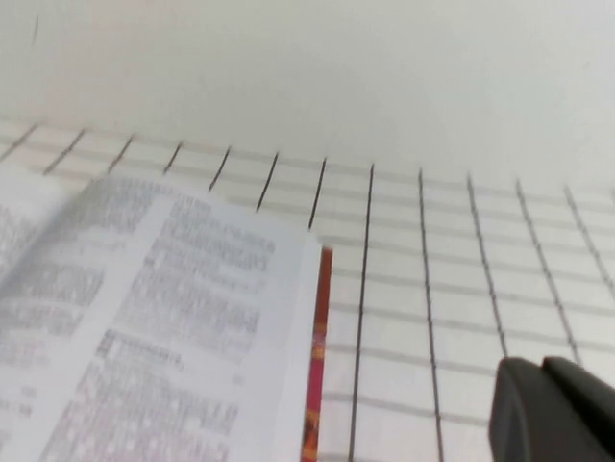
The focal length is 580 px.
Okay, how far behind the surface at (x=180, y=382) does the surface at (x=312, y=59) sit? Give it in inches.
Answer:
8.8 inches more distance.
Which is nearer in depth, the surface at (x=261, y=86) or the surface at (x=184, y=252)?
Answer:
That would be the surface at (x=184, y=252).
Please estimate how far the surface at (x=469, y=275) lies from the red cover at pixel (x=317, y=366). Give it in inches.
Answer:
~6.9 inches
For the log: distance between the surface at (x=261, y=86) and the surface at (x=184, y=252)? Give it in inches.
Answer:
I get 9.4 inches.
